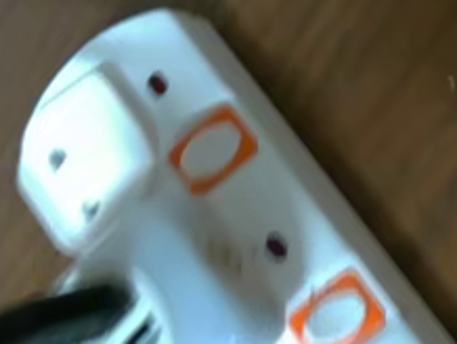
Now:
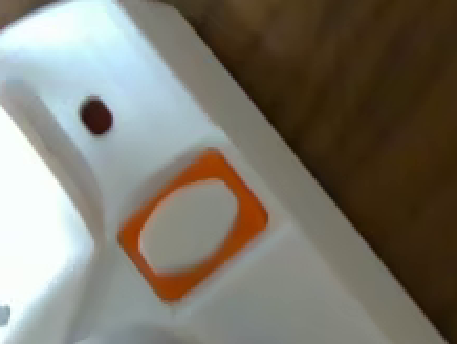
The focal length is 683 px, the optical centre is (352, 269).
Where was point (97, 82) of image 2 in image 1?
[159, 64]
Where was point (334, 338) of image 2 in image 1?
[294, 217]
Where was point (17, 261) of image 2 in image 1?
[105, 173]
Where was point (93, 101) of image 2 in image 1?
[156, 75]
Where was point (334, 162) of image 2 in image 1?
[303, 118]
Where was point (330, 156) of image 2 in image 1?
[301, 114]
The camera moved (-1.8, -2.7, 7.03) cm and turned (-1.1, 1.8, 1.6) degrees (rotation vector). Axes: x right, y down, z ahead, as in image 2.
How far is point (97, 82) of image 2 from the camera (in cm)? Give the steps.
In image 1: (159, 64)
Lens distortion: small
Without the rotation = (159, 64) rotated by (1.1, -1.8, -1.6) degrees = (128, 53)
Shift in x = 128 - 97 = 31 px
Pixels from centre = 128 - 352 = -224 px
Depth = (focal length * move right - pixels from centre * move ahead) / shift = (683 * (-1.8) - (-224) * 7.03) / 31 = (-1229.4 - (-1574.72)) / 31 = 345.32 / 31 = 11.1 cm
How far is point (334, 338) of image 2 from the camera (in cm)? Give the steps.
In image 1: (294, 217)
Lens distortion: small
Without the rotation = (294, 217) rotated by (1.1, -1.8, -1.6) degrees = (271, 206)
Shift in y = 206 - 338 = -132 px
Pixels from centre = 206 - 269 = -63 px
Depth = (focal length * move down - pixels from centre * move ahead) / shift = (683 * (-2.7) - (-63) * 7.03) / (-132) = (-1844.1 - (-442.89)) / (-132) = -1401.21 / (-132) = 10.6 cm
